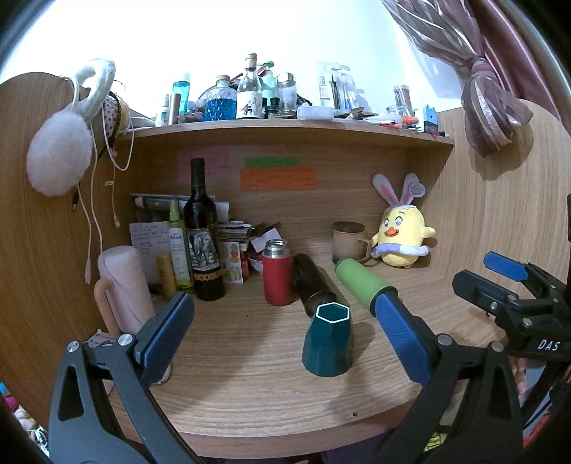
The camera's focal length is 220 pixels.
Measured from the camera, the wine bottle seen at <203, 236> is 0.401m away.
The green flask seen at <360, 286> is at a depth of 0.398m.
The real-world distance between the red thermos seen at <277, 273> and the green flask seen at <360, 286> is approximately 0.163m.
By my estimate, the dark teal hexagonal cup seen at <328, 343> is 0.236m from the camera.
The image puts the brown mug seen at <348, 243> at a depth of 0.565m.
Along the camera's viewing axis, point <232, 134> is 0.407m out.
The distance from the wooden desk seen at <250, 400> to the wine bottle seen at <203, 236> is 0.300m.
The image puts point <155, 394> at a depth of 0.188m.
